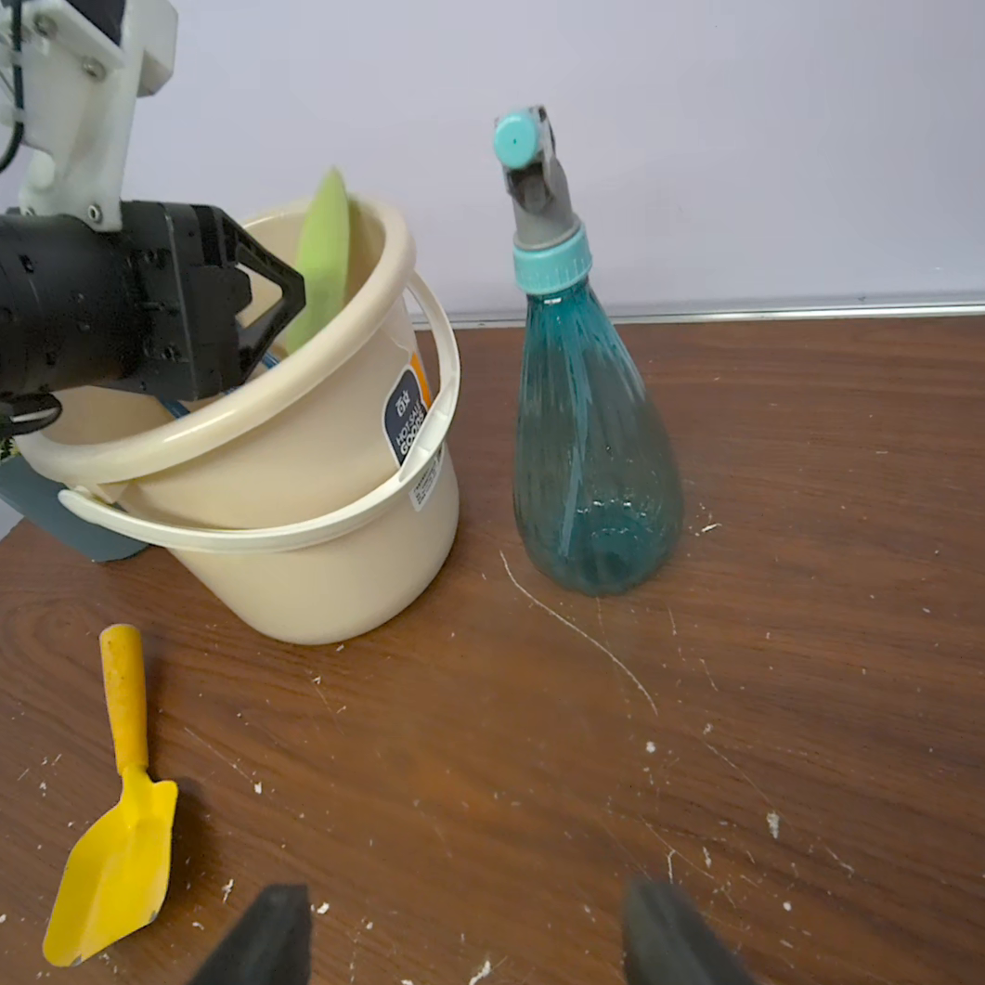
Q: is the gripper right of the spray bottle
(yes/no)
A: No
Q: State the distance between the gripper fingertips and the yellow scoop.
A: approx 33.2 cm
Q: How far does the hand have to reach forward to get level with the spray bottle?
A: Close to 23.6 cm.
